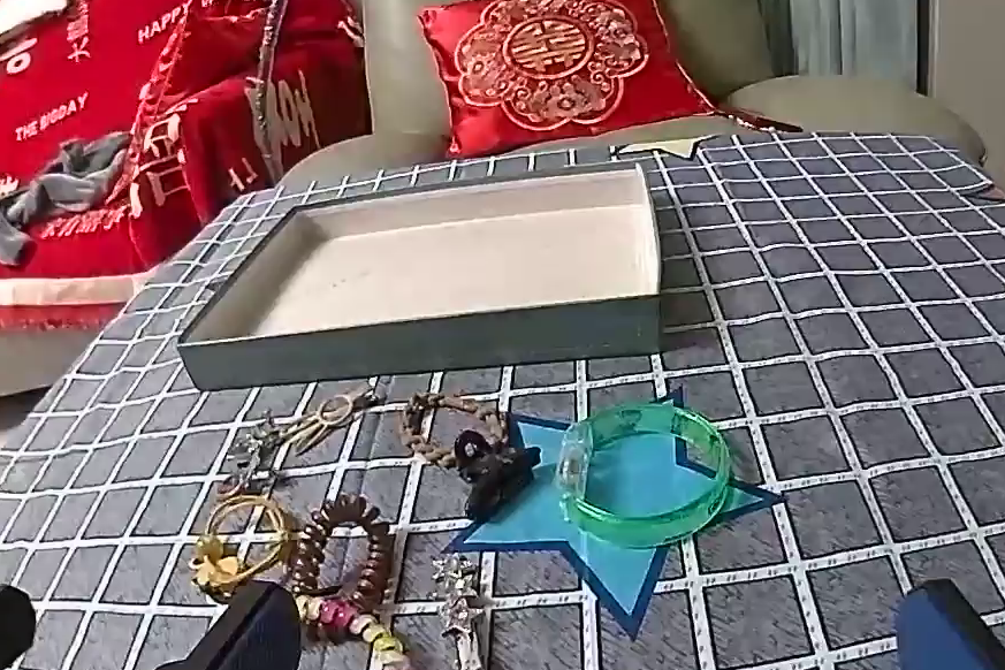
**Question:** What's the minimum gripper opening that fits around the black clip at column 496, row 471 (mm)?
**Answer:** About 31 mm.

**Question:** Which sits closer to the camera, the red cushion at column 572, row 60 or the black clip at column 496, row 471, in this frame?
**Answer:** The black clip.

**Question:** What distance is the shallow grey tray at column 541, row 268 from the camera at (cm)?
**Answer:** About 46.5 cm.

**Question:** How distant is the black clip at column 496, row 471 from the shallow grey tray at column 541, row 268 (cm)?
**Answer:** About 20.3 cm.

